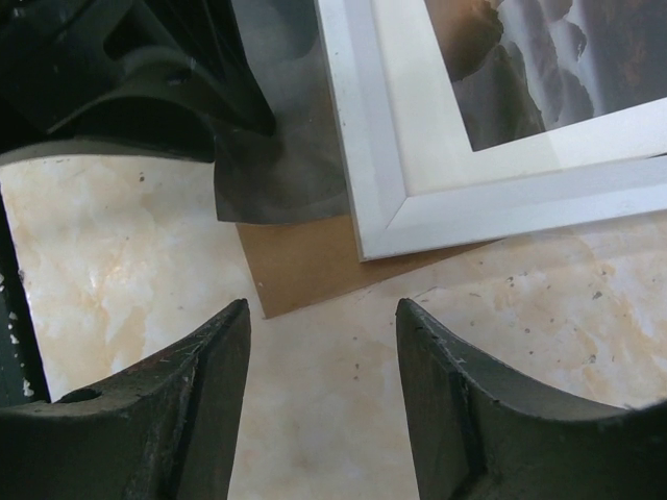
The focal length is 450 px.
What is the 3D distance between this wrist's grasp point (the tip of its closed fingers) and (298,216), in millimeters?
74

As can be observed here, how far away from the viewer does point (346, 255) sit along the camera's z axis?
21.0 cm

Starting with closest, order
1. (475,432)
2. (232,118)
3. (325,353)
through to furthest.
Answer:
(475,432) < (232,118) < (325,353)

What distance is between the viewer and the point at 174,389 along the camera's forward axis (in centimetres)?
8.2

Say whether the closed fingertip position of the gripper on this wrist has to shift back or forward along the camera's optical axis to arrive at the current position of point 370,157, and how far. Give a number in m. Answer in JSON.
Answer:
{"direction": "forward", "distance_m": 0.035}

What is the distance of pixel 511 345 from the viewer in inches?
8.18

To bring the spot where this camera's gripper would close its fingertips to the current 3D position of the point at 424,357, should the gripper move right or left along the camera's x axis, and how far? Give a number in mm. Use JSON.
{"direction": "right", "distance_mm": 24}

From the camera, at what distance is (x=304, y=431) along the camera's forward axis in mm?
206

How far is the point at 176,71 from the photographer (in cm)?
12.0

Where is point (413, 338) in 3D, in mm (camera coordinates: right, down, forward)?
(21, 23, 119)

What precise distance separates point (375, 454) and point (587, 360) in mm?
107

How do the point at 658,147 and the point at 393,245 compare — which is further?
the point at 658,147

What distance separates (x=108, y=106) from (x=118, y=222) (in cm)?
8.3

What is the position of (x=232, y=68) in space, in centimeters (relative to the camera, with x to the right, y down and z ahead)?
(-3.6, -6.6, 16.3)

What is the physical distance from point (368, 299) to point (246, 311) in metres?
0.081

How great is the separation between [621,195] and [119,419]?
19.9 centimetres

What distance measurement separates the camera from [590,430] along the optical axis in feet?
0.138

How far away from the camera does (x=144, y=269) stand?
0.697ft

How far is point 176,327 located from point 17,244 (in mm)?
88

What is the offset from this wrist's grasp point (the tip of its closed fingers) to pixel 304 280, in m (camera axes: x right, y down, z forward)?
(-0.010, -0.007, 0.061)

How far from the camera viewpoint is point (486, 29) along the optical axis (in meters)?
0.216

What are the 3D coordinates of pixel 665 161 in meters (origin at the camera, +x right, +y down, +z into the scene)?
(0.147, -0.039, 0.197)

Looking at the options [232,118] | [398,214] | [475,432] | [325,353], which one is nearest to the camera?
[475,432]

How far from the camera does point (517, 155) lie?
21.1 cm

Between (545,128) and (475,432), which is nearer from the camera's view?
(475,432)

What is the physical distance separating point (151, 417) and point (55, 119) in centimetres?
6.3
